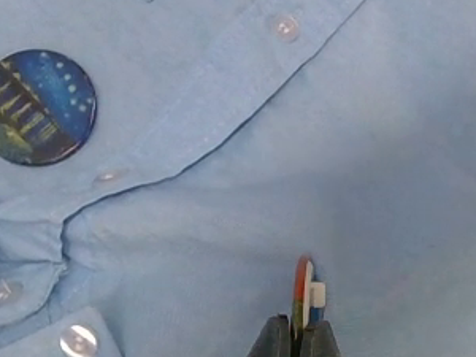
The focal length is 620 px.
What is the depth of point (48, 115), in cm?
23.1
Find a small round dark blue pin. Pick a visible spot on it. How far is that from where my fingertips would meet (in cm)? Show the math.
Where the fingertips would meet: at (301, 335), depth ≈ 14.9 cm
Small round dark blue pin: at (35, 107), depth ≈ 23.0 cm
Ahead = object depth - fingertip depth = 23.0 - 14.9 = 8.1 cm
Right of the fingertips ≈ -10.3 cm
Down from the fingertips ≈ -7.5 cm
Total distance = √(ahead² + right² + down²) = √(8.1² + (-10.3)² + (-7.5)²) = 15.1 cm
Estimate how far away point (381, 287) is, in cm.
24.9
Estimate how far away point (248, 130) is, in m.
0.243
